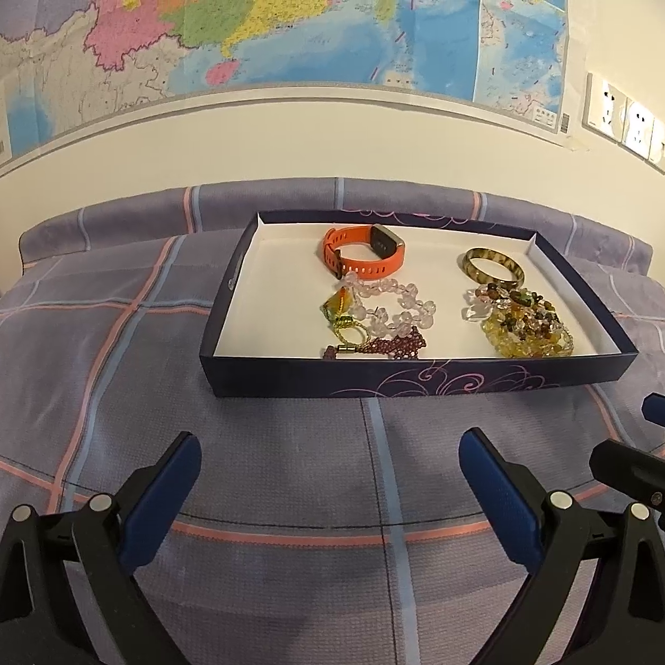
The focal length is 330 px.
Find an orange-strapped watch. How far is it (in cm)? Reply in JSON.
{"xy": [386, 245], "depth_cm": 26.4}
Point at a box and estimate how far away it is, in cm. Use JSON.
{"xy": [268, 333], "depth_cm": 20.3}
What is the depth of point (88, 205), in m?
0.322
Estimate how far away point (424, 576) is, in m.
0.105
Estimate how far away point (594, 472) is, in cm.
9.5
